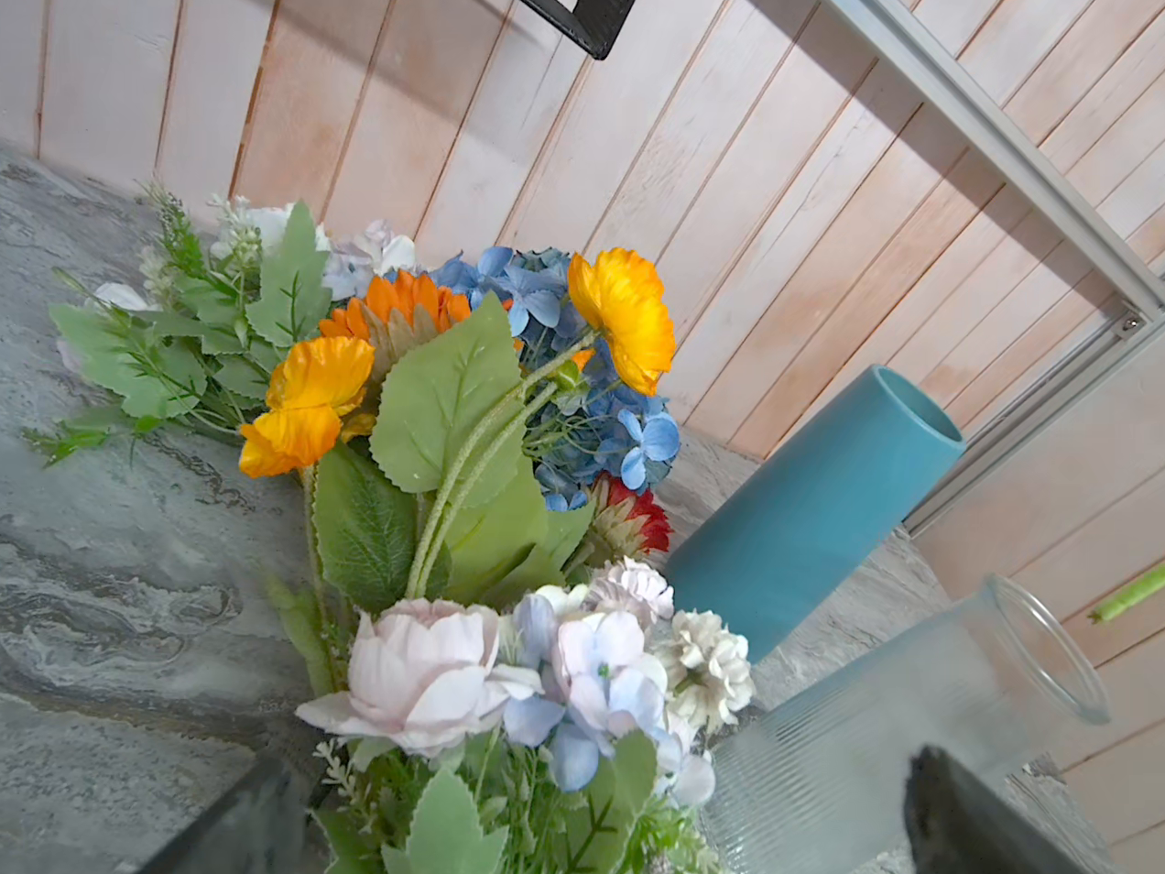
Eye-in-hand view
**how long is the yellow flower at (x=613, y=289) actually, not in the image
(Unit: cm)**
In real life, the yellow flower at (x=613, y=289) is about 5.9 cm long.

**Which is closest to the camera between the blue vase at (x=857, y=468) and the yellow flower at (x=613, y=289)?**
Depth-wise, of the blue vase at (x=857, y=468) and the yellow flower at (x=613, y=289), the nearer is the yellow flower.

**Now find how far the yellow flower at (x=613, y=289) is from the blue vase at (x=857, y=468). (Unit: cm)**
The straight-line distance between the blue vase at (x=857, y=468) and the yellow flower at (x=613, y=289) is 18.9 cm.

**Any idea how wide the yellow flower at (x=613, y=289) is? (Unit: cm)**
The span of the yellow flower at (x=613, y=289) from edge to edge is 3.3 cm.

